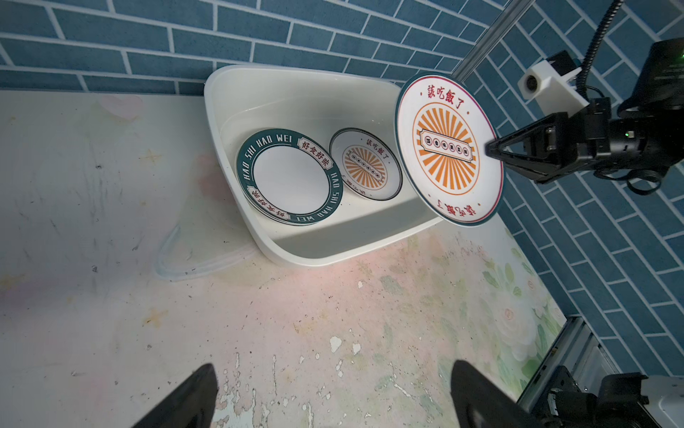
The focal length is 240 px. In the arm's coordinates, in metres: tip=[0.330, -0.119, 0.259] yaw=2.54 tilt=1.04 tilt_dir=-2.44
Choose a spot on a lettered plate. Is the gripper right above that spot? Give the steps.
Lettered plate: pixel (290, 176)
Going straight down, the gripper lands at: (252, 371)
Gap right in the image: about 0.015 m
Gap up in the image: about 0.271 m
Image right, in the arm's axes = (cos(yaw), sin(yaw)) = (cos(2.54), sin(2.54)) = (-0.824, 0.566)
Image up, in the arm's axes = (-sin(yaw), cos(yaw)) = (-0.566, -0.824)
Move = gap right * image right + gap up * image up = 0.015 * (-0.824, 0.566) + 0.271 * (-0.566, -0.824) = (-0.166, -0.215) m
New position = tip + move = (0.330, -0.119) + (-0.166, -0.215) = (0.164, -0.334) m
Distance to move = sqrt((-0.166)^2 + (-0.215)^2) = 0.272 m
Lined up (within 0.02 m)? 0.272 >= 0.02, so no
